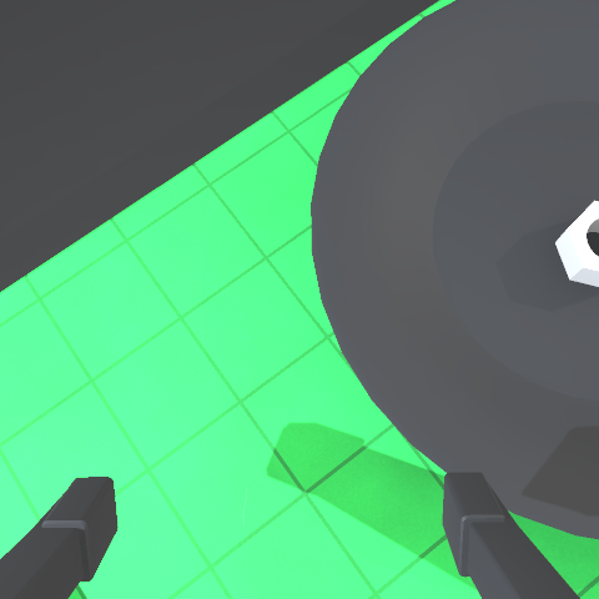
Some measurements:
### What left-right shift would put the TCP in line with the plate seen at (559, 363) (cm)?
Right by 9.3 cm

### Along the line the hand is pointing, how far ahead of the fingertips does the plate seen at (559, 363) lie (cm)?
Roughly 6.3 cm

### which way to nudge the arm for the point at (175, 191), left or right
Left

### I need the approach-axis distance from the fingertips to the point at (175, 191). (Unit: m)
Roughly 0.107 m

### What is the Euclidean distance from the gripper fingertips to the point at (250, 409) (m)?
Roughly 0.064 m

